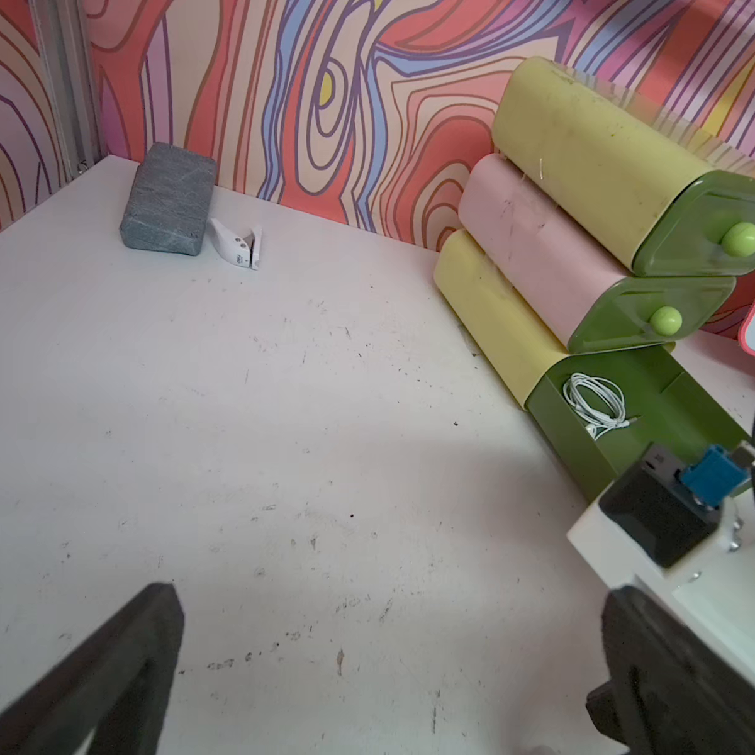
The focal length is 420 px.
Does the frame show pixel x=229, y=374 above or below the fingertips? above
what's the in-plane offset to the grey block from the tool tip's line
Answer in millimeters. 224 to the left, 34 up
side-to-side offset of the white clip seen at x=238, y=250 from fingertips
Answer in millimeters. 161 to the left
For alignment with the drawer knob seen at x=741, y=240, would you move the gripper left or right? right
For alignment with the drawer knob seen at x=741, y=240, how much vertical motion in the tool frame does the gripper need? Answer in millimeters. 30 up
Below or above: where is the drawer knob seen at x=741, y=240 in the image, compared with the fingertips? above
